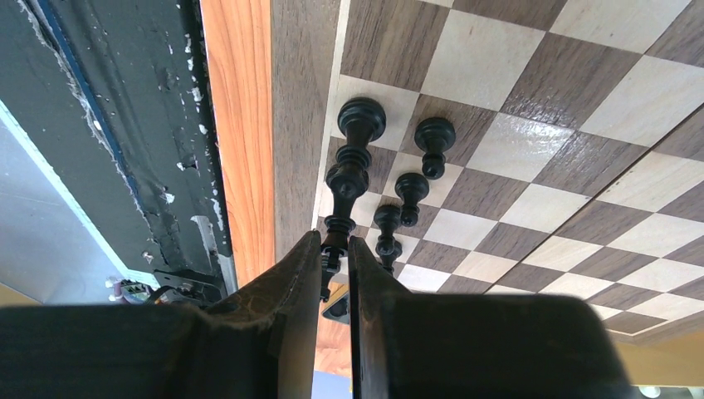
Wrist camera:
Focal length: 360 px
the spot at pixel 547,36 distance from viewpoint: 0.107 m.
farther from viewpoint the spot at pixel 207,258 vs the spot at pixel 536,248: The spot at pixel 207,258.
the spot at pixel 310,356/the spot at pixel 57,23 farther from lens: The spot at pixel 57,23.
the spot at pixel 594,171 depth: 0.143 m.
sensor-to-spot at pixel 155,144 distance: 0.215 m.
